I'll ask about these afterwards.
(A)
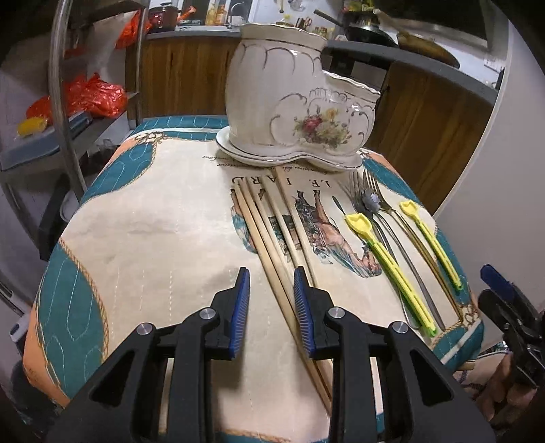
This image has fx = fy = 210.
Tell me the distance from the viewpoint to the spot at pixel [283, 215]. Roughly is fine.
It's 177 mm away.
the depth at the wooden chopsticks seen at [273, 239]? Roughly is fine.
It's 158 mm away.
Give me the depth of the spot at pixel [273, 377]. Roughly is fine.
Approximately 89 mm.
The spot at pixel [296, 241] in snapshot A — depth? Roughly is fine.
Roughly 160 mm.
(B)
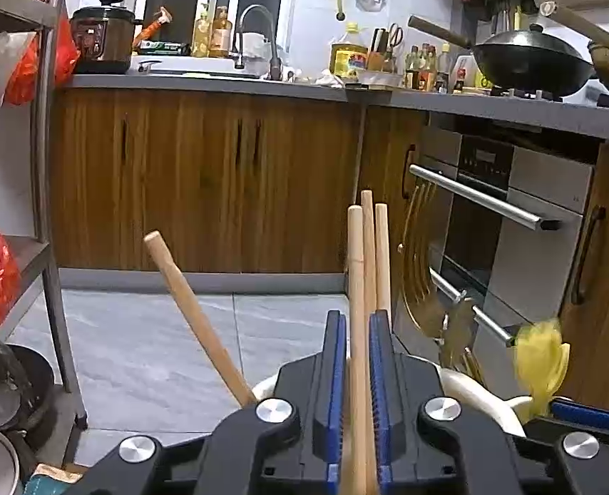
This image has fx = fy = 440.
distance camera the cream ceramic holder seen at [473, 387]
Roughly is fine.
Depth: 125 mm.
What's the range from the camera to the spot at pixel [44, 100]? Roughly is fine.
I'd estimate 657 mm.
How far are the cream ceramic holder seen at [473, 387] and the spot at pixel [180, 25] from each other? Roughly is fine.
Roughly 2169 mm in a straight line.
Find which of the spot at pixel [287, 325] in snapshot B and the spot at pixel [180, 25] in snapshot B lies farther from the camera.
The spot at pixel [180, 25] in snapshot B, it's more distant.
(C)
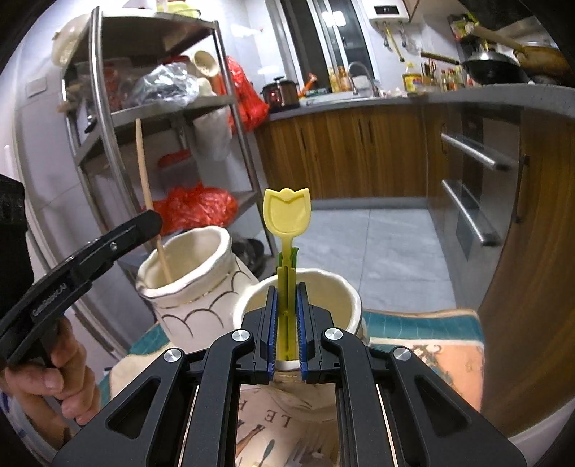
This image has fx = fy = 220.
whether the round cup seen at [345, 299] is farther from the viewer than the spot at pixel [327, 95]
No.
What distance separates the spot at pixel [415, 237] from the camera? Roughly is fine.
1152 mm from the camera.
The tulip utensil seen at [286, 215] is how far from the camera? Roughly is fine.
115 mm from the camera.
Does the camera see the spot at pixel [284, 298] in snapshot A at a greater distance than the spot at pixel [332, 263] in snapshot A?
No.
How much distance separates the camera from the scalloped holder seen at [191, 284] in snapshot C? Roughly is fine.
The camera is 119 mm from the scalloped holder seen at [191, 284] in snapshot C.
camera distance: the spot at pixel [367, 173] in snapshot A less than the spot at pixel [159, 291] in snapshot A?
No.
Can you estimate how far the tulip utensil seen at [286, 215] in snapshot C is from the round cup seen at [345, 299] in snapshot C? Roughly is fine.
They're about 66 mm apart.
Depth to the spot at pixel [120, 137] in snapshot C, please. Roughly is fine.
594 mm.
